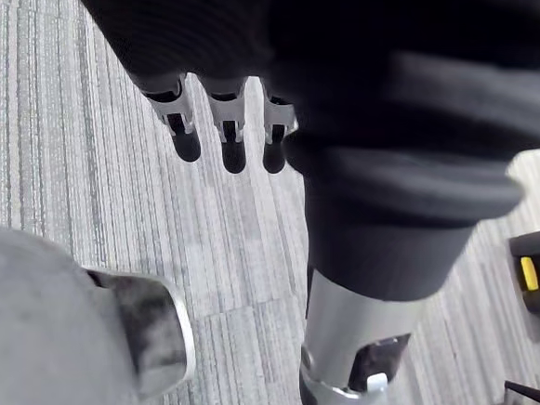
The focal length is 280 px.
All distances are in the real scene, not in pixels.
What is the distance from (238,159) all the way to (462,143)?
0.13 metres

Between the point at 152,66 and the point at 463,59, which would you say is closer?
the point at 463,59

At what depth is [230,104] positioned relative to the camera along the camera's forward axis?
123 millimetres

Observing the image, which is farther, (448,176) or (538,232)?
(538,232)

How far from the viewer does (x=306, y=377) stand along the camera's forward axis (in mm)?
88

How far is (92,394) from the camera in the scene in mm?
120

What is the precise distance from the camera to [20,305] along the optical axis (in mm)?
113

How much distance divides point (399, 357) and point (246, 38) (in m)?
0.09

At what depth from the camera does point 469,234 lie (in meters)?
0.06

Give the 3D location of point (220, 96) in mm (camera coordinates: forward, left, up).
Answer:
(114, 19, 42)

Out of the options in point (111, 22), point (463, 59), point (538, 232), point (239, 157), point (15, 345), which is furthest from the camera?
point (538, 232)

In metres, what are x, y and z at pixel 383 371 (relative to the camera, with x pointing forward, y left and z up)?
(0.077, -0.032, -0.048)

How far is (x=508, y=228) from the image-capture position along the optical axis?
981 mm

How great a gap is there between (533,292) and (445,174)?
4.511 feet

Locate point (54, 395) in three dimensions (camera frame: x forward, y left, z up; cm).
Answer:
(11.0, 8.3, -7.4)

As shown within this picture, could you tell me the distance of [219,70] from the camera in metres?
0.07

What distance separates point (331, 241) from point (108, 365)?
0.411 feet

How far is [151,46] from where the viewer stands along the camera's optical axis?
68mm

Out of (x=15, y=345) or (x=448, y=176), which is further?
(x=15, y=345)

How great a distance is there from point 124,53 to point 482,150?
0.273 ft

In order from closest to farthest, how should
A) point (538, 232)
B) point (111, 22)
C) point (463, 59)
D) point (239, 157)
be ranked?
point (463, 59), point (111, 22), point (239, 157), point (538, 232)

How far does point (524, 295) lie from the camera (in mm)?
921
